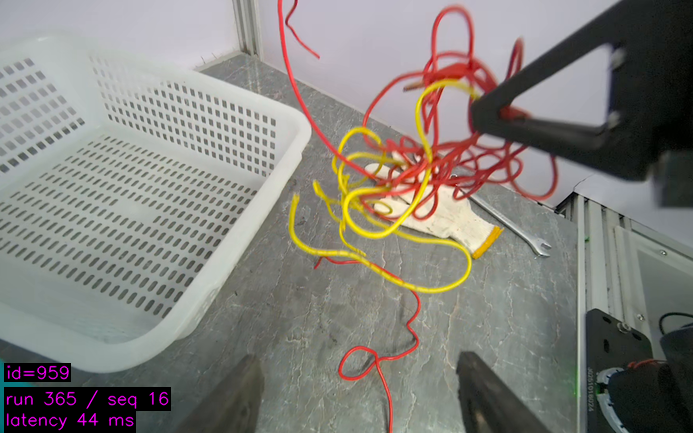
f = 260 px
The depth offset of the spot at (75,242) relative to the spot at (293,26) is -25.9 cm.
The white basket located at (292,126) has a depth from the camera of 30.2 cm.
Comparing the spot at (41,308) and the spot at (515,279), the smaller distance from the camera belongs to the spot at (41,308).
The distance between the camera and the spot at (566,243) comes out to 38.8 cm.
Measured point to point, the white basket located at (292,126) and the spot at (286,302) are 18.1 cm apart.
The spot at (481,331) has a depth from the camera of 29.4 cm.
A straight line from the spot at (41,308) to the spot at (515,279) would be 50.2 cm long.
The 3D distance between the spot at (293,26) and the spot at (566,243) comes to 61.2 cm.
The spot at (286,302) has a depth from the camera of 28.5 cm.
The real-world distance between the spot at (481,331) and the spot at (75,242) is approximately 44.6 cm.
